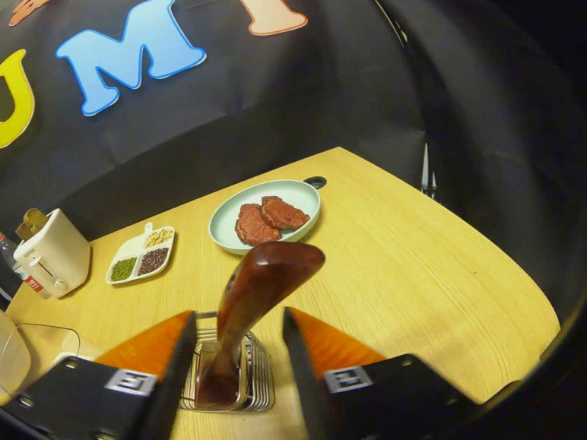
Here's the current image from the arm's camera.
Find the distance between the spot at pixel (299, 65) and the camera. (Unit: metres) 0.479 m
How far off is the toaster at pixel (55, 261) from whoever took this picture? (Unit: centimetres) 31.5 cm
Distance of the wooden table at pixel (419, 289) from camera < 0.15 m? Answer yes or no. no
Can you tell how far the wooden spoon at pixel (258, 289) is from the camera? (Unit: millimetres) 87 mm
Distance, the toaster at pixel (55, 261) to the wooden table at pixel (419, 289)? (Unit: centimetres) 62.4 cm
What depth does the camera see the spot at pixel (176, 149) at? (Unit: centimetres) 50.4 cm
